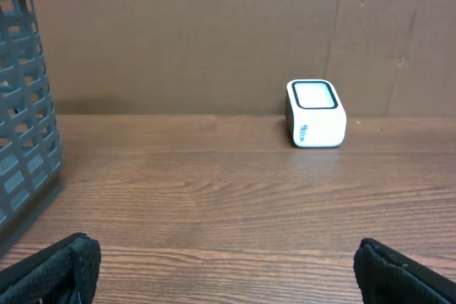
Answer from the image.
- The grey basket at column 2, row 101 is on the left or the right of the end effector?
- left
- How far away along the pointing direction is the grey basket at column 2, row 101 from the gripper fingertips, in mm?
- 186 millimetres
